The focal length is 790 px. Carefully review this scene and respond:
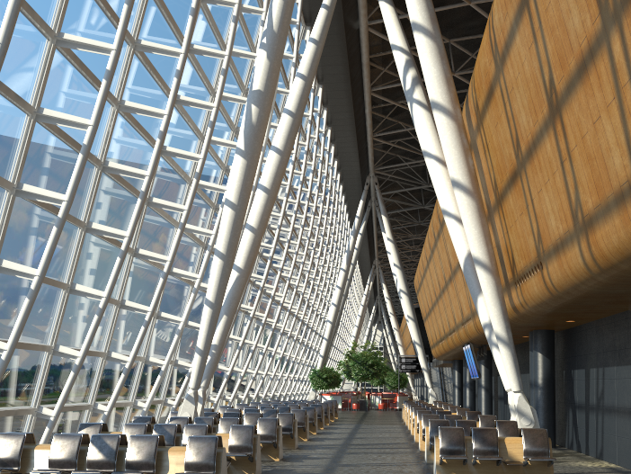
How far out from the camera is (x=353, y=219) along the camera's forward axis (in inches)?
2381

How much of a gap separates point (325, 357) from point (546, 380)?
32.2 meters

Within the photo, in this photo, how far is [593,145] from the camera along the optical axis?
1000 centimetres

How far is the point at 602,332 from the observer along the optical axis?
17.1 meters

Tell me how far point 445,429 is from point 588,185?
4.87m

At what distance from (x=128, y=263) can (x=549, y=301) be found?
8.43 meters

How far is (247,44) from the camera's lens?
2212 cm

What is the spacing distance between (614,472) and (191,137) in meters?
11.7

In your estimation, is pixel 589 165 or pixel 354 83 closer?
pixel 589 165

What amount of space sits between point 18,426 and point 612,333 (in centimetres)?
1168

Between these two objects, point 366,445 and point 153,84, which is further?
point 366,445

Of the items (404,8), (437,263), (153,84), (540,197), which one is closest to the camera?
(540,197)

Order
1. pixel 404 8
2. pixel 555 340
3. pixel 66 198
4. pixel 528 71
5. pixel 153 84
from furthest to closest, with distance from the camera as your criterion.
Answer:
pixel 404 8 → pixel 555 340 → pixel 153 84 → pixel 528 71 → pixel 66 198

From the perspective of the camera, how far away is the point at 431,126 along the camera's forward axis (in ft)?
68.8

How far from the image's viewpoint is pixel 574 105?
10388mm

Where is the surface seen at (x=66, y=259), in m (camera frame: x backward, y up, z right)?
(-13.57, -0.38, -4.29)

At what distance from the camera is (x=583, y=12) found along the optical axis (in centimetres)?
937

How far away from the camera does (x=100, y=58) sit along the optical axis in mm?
13338

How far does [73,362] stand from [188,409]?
405cm

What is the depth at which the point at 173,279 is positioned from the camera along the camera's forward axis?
19960mm

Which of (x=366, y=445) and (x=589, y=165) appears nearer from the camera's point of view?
(x=589, y=165)

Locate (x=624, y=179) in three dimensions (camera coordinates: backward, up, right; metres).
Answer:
(-9.22, 0.62, 3.46)

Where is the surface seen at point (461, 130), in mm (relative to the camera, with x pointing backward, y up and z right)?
(-17282, 2195, 3062)
